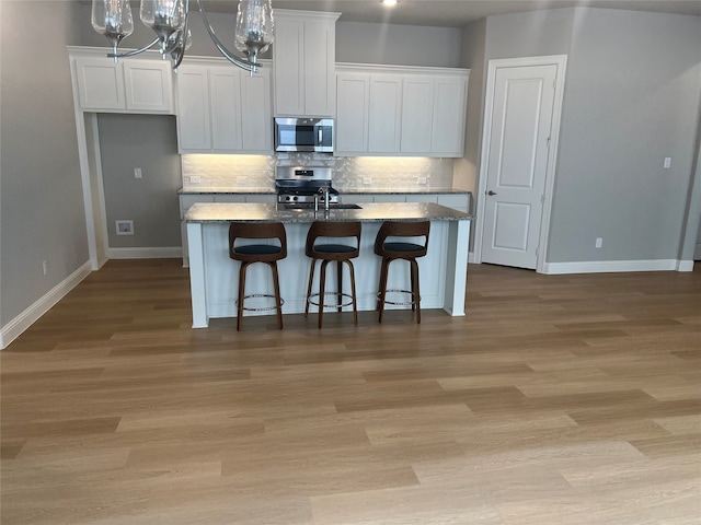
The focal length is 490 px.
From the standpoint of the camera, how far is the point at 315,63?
5.52 m

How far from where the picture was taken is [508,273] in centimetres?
556

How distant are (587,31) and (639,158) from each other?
4.95 ft

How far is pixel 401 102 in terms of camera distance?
591 cm

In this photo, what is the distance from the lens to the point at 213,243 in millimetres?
3854

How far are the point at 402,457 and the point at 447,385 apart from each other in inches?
31.3

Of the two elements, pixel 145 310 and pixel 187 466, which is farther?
pixel 145 310

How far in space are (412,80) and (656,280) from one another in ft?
11.8

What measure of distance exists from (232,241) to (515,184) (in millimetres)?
3531

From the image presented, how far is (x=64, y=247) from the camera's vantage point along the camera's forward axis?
4.62 meters

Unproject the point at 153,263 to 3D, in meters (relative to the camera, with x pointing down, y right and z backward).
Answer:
(0.01, -2.33, -5.80)

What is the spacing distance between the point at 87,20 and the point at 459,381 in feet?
17.8

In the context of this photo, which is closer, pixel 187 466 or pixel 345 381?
pixel 187 466

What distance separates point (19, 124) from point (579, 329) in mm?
4662

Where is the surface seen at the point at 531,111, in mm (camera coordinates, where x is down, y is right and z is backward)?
(-1680, 2007, -5406)

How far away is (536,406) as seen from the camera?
2.72 m

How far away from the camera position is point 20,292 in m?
3.69

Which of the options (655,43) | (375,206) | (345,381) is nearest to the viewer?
(345,381)

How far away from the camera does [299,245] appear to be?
4.01 meters

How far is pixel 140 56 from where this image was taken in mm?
5180

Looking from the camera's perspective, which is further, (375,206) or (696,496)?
(375,206)

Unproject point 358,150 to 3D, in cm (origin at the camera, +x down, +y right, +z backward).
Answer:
(-137, 10, -597)

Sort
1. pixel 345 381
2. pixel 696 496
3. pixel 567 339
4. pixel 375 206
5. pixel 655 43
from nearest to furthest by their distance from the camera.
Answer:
pixel 696 496 < pixel 345 381 < pixel 567 339 < pixel 375 206 < pixel 655 43
